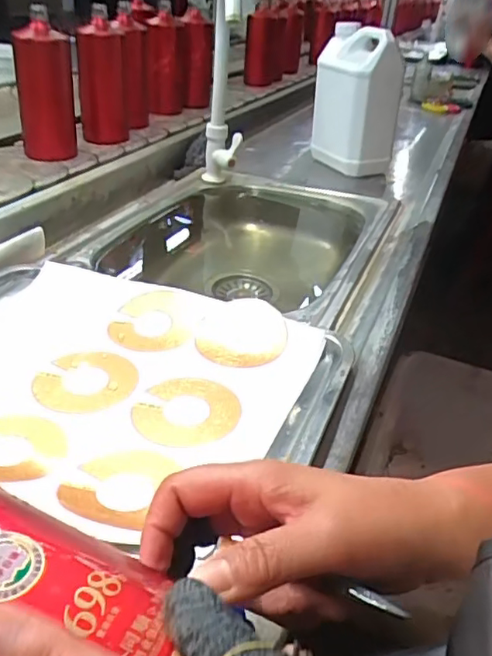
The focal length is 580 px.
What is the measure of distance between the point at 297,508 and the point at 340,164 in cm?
89.2

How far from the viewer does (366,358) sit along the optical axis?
52.2 cm

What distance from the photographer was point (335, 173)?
3.414 ft

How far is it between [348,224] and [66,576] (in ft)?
2.569

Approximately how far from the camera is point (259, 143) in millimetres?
1212

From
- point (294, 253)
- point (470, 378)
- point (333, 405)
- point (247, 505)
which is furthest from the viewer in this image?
point (470, 378)

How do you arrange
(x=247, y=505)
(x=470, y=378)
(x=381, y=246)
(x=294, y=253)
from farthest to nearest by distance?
(x=470, y=378) → (x=294, y=253) → (x=381, y=246) → (x=247, y=505)

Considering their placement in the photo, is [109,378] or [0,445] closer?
[0,445]

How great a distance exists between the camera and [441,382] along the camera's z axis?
1.301 m

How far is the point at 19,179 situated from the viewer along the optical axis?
33.72 inches

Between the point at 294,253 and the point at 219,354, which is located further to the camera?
the point at 294,253

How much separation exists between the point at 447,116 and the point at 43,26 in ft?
3.483

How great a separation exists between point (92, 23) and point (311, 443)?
3.060ft

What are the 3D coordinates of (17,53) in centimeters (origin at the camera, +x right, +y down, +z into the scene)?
(-36.5, -43.9, 92.8)

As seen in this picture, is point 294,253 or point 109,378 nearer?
point 109,378

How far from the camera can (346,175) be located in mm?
1033

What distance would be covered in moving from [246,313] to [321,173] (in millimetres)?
565

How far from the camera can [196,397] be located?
0.468 m

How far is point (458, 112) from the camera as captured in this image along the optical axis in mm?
1565

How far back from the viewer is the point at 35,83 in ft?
2.995

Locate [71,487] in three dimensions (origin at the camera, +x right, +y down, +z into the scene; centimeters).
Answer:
(-10.9, 10.0, 36.4)

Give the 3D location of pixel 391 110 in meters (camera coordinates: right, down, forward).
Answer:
(0.258, -0.384, 1.019)

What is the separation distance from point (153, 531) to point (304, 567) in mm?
72
